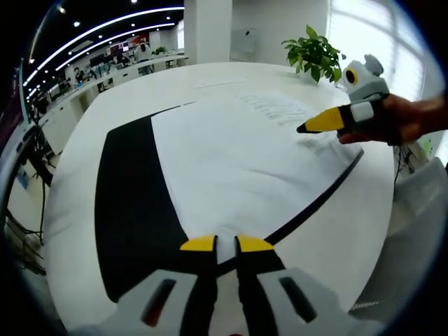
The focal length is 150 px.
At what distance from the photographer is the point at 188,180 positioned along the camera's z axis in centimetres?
16.5

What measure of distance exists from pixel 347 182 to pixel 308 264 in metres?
0.145

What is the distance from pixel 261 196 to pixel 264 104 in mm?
244

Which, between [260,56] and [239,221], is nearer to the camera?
[239,221]

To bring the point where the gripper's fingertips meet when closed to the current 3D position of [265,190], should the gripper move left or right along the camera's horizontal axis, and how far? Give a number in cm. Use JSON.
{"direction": "right", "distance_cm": 4.0}

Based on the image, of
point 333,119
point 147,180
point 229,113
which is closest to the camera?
point 333,119

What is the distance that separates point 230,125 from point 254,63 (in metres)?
1.071

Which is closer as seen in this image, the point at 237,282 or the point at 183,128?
the point at 237,282

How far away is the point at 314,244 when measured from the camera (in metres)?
0.116

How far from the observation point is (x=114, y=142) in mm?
222

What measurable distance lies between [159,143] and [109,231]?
14.8 cm

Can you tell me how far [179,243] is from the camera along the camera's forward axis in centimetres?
11.8

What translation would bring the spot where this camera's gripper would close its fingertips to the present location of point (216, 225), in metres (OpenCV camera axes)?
(-0.013, -0.005, 0.014)

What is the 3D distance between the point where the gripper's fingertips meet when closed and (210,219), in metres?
0.027

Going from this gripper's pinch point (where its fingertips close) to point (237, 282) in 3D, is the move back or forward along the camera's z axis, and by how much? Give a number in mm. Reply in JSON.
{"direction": "back", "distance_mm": 19}

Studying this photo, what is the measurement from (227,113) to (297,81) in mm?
616

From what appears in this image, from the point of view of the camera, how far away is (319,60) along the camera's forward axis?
1.710 feet

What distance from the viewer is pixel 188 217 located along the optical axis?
0.134m

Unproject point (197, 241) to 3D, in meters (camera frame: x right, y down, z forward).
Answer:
(-0.020, 0.053, 0.096)

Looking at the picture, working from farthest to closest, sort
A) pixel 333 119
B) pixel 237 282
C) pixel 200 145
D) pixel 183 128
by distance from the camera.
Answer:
1. pixel 183 128
2. pixel 200 145
3. pixel 333 119
4. pixel 237 282

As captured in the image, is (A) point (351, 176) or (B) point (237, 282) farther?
(A) point (351, 176)

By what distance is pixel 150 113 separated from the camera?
29.3 centimetres

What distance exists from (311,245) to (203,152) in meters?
0.171

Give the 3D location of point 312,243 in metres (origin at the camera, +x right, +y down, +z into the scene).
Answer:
(0.088, 0.076, 0.117)

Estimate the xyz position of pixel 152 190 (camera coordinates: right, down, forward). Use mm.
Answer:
(-86, 25, 156)

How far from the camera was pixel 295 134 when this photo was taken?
0.750 ft

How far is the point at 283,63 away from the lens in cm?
203.5
